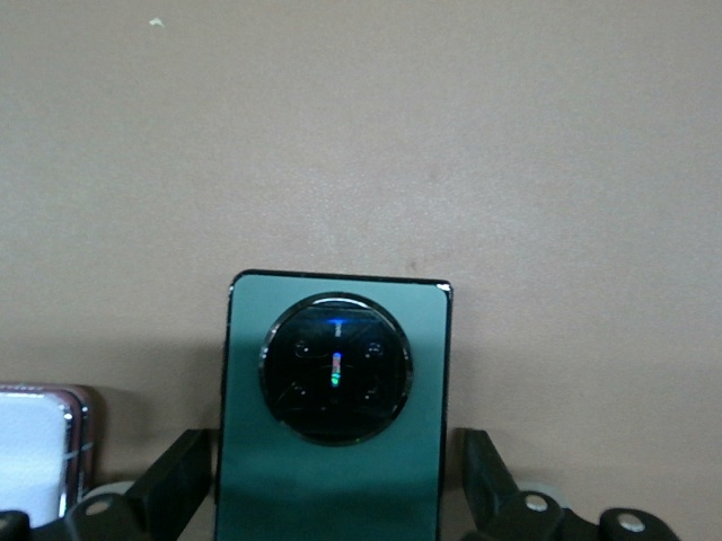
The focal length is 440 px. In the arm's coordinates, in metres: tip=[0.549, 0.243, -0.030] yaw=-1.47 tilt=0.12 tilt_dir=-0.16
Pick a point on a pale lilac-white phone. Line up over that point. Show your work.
Pale lilac-white phone: pixel (37, 453)
Going straight down, the gripper lands at: (337, 440)
Gap right in the image ≈ -0.085 m
Gap up in the image ≈ 0.012 m, ignoring height (the point only appears below the landing spot because of the viewpoint)
Image right, in the arm's axes = (cos(yaw), sin(yaw)) = (cos(-1.47), sin(-1.47)) = (0.101, -0.995)
Image up, in the arm's axes = (-sin(yaw), cos(yaw)) = (0.995, 0.101)
Move = gap right × image right + gap up × image up = -0.085 × (0.101, -0.995) + 0.012 × (0.995, 0.101) = (0.003, 0.086) m
Goal = tip + move = (0.549, 0.243) + (0.003, 0.086) = (0.552, 0.329) m
Distance to move = √(0.003² + 0.086²) = 0.086 m
Lined up to begin with (within 0.02 m)? 0.086 ≥ 0.02, so no
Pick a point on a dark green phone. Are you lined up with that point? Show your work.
Dark green phone: pixel (334, 408)
Going straight down, the gripper lands at: (337, 440)
Gap right in the image ≈ 0.000 m
Gap up in the image ≈ 0.021 m
Image right, in the arm's axes = (cos(yaw), sin(yaw)) = (cos(-1.47), sin(-1.47)) = (0.101, -0.995)
Image up, in the arm's axes = (-sin(yaw), cos(yaw)) = (0.995, 0.101)
Move = gap right × image right + gap up × image up = 0.000 × (0.101, -0.995) + 0.021 × (0.995, 0.101) = (0.021, 0.002) m
Goal = tip + move = (0.549, 0.243) + (0.021, 0.002) = (0.570, 0.245) m
Distance to move = √(0.021² + 0.002²) = 0.021 m
Lined up (within 0.02 m)? 0.021 ≥ 0.02, so no
